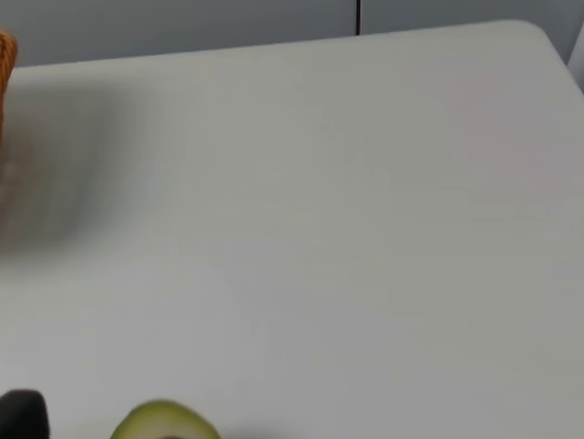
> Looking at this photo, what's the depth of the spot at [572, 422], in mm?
About 411 mm.
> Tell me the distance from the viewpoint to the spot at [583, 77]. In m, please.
About 0.796 m.
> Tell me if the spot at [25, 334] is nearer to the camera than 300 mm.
No.
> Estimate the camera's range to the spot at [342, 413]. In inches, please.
About 16.6 in.
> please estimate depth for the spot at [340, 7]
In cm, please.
About 77.1 cm.
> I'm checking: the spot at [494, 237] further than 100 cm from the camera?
No.
